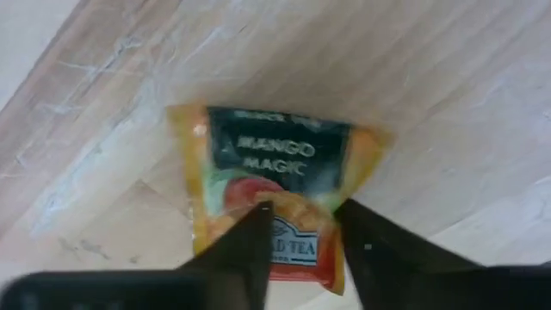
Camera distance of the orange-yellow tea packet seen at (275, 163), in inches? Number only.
3.2

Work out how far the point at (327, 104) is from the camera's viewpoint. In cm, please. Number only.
7.5

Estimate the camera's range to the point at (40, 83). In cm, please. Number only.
7.7

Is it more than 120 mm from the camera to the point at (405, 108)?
no

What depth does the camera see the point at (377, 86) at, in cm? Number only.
7.3

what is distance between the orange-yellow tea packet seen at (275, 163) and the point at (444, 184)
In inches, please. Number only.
2.1

